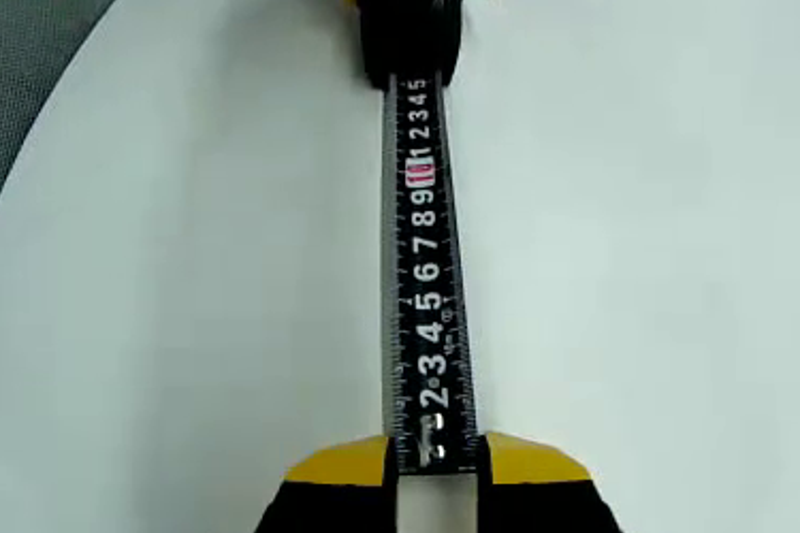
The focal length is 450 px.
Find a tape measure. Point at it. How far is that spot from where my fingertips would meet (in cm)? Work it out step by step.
Where the fingertips would meet: at (454, 432), depth ≈ 12.5 cm
Tape measure: at (429, 408), depth ≈ 11.8 cm
Ahead = object depth − fingertip depth = 11.8 − 12.5 = -0.7 cm
Right of the fingertips ≈ -0.7 cm
Down from the fingertips ≈ -1.2 cm
Distance = √(ahead² + right² + down²) = √((-0.7)² + (-0.7)² + (-1.2)²) = 1.6 cm
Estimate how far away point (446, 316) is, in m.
0.132
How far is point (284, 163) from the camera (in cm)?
18.3
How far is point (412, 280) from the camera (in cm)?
13.8
